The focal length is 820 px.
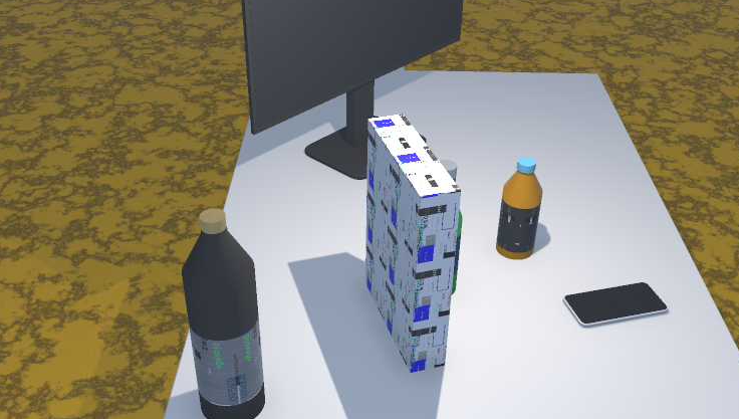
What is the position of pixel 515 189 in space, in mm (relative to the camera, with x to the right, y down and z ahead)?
(238, -33, 1342)

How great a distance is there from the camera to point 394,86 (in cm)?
196.1

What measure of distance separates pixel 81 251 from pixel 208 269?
158.4cm

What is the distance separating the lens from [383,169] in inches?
45.15

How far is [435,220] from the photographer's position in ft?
3.410

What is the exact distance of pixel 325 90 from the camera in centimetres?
154.3

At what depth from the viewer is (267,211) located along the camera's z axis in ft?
4.976

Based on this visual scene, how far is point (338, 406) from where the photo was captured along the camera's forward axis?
3.697 feet

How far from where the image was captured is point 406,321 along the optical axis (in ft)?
3.796

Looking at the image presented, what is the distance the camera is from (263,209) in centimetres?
152.2

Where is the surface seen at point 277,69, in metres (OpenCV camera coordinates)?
(-0.159, -0.242, 1.426)

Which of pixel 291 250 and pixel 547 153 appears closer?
pixel 291 250

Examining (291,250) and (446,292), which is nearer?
(446,292)

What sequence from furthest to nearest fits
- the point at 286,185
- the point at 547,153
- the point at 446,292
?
1. the point at 547,153
2. the point at 286,185
3. the point at 446,292

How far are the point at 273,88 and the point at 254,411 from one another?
58.8cm

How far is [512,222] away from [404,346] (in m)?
0.314

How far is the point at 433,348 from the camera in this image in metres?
1.167

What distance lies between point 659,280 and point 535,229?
0.217 m

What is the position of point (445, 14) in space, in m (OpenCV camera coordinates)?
(0.159, -0.410, 1.734)

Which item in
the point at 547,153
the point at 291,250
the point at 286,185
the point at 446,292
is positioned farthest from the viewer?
the point at 547,153

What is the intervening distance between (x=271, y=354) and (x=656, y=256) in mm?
684

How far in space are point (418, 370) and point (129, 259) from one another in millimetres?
1420
